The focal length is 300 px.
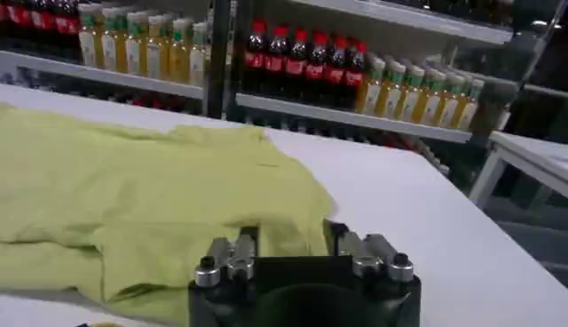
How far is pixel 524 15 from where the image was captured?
0.963 meters

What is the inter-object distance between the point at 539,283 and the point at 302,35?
36.37 inches

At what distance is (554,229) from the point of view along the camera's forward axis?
80.52 inches

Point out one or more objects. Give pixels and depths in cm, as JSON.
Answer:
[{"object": "shirt", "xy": [133, 187], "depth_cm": 32.5}]

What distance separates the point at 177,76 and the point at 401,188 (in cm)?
88.6

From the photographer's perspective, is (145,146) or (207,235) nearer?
(207,235)

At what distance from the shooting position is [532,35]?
0.927m

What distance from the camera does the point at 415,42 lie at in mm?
1290

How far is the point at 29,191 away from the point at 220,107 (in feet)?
2.359

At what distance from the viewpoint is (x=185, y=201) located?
0.321 metres

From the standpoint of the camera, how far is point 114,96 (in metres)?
1.216

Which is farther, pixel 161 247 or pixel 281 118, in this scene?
pixel 281 118

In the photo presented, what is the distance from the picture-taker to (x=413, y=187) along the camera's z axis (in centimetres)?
46.1

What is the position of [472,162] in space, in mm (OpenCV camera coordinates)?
(727, -28, 1145)

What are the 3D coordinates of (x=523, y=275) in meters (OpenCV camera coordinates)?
(0.253, 0.113, 0.312)

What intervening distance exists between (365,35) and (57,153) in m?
1.230

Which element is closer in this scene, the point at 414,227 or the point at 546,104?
the point at 414,227

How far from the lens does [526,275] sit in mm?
313
